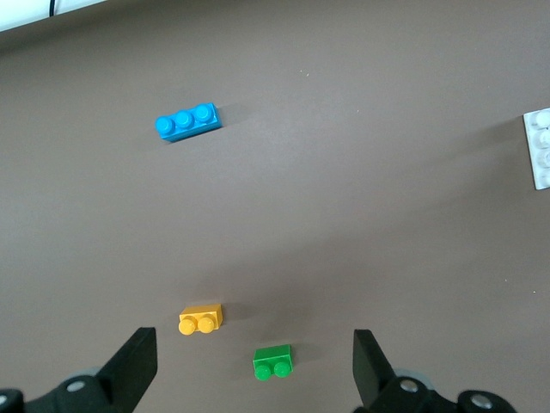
How far back from the lens is the green two-stud brick seen at <271, 360>? Answer in centimetres. Round it. Digits only. Answer: 55
How far do the arm's fingertips sit from the blue three-stud brick seen at <199, 120>? Answer in centimetres. Round it. Digits only. Answer: 42
Does the TCP fall short of the small orange-yellow plastic block after 20 cm along its heading? (yes/no) Answer: Yes
In the image from the wrist camera, what shift lines the gripper up on the green two-stud brick seen at <271, 360>? Answer in centimetres. Round it. Digits only. Positive means left and up. Answer: 0, -22
Compared with the jaws, is the small orange-yellow plastic block on the left or the right? Answer: left
